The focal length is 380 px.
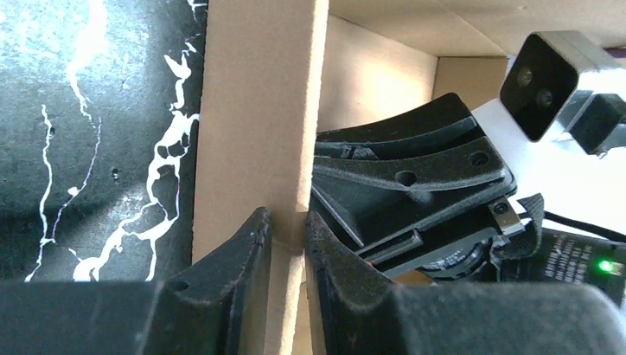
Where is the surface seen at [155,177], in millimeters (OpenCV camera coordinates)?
(-68, 0, 157)

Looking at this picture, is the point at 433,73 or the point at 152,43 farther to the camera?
the point at 433,73

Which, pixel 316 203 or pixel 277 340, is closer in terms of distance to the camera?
pixel 277 340

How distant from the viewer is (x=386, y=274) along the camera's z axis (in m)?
0.200

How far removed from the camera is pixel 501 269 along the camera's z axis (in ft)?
0.737

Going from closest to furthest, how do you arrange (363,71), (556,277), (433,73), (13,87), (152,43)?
(13,87), (152,43), (556,277), (363,71), (433,73)

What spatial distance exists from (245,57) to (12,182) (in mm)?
91

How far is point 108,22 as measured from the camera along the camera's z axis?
129 millimetres

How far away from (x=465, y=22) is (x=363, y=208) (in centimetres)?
12.4

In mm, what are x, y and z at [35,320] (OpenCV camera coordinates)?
(-24, 12, 30)

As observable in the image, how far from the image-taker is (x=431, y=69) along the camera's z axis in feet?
1.087

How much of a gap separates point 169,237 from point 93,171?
48mm

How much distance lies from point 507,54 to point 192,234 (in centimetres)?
27.0

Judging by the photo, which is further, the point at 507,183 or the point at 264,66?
the point at 507,183

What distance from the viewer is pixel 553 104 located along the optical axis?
177 millimetres

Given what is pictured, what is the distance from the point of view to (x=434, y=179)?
17.5 centimetres

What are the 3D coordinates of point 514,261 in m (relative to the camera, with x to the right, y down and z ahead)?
(0.114, 0.048, 0.219)

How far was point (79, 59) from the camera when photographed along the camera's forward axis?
125 mm

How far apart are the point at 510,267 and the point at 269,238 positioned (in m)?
0.159

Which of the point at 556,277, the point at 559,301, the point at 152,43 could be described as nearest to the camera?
the point at 559,301

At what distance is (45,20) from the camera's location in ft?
0.375

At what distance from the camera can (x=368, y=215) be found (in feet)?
0.630

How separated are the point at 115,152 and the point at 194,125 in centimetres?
3.7
